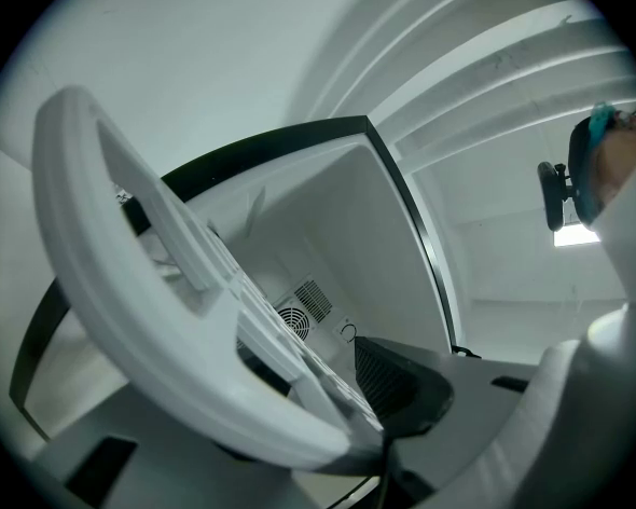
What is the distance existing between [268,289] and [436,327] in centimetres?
27.4

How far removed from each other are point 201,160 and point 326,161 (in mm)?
89

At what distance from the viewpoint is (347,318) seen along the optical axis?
1.137ft

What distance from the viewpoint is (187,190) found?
64 millimetres

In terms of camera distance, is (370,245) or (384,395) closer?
(384,395)

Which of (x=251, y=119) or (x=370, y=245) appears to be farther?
(x=251, y=119)

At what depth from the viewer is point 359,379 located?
0.089 m

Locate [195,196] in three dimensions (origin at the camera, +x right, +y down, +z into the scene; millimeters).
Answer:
(-59, -28, 66)

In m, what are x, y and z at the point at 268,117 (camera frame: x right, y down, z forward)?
(-0.186, -0.517, 0.494)

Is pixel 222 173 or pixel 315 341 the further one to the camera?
pixel 315 341

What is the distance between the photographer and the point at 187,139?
0.352m

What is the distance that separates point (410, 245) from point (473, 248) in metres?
2.617

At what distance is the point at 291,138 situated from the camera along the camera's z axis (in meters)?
0.092

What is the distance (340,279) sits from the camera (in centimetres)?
32.0

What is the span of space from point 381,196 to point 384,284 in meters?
0.126

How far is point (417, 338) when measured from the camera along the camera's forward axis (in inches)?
9.18

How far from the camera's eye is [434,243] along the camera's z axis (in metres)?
1.335

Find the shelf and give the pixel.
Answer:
(105, 291)
